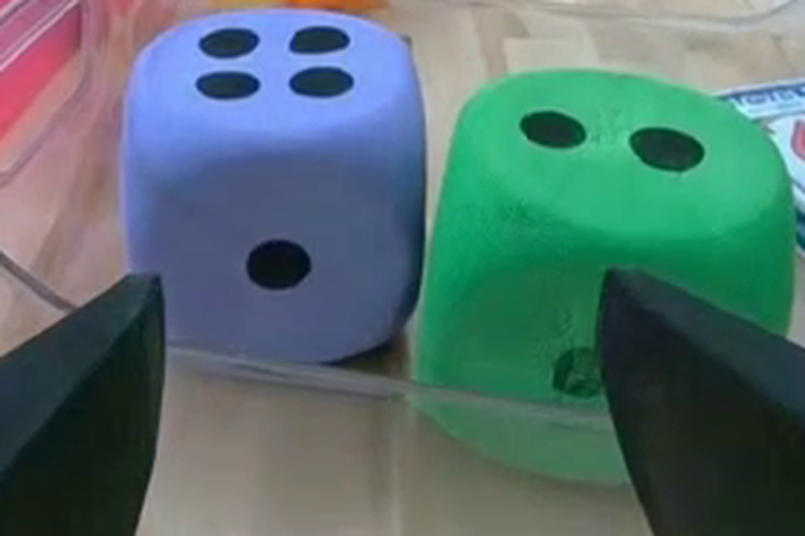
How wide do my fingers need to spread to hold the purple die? It measures about 78 mm.
